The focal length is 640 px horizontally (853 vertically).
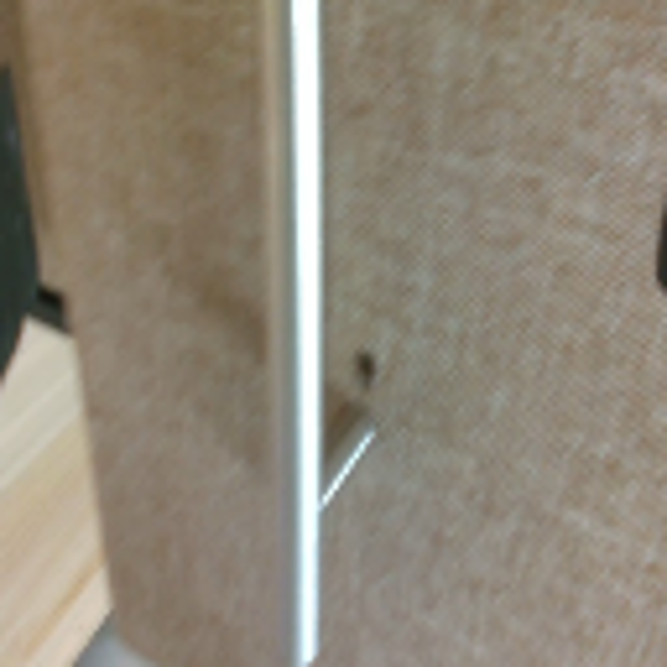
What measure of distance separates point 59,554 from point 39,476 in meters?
0.073

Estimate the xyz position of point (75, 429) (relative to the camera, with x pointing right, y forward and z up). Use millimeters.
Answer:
(-229, 573, -65)

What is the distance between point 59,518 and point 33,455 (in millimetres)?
64

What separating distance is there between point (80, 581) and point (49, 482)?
102mm

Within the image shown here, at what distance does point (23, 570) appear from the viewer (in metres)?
0.542

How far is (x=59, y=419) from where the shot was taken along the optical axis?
55.3 cm

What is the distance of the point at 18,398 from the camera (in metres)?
0.505

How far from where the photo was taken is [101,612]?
2.158ft

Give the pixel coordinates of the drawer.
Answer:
(497, 315)

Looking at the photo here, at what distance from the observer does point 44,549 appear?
22.12 inches

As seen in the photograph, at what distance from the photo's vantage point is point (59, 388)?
546 millimetres

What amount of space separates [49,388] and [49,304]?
5.52 inches

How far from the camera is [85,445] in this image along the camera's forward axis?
590 millimetres

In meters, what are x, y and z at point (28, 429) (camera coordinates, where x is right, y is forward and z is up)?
(-0.245, 0.520, -0.059)

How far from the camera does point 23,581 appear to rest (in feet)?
1.783
